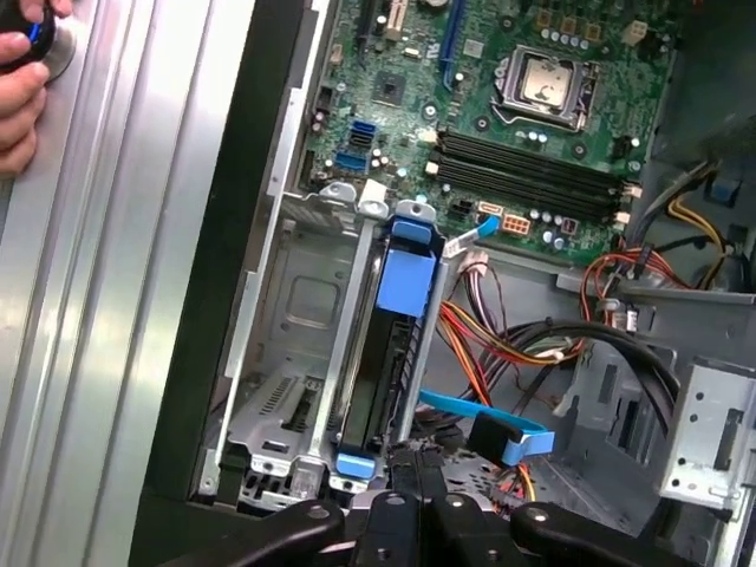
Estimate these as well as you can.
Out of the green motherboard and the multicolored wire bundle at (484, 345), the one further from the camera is the green motherboard.
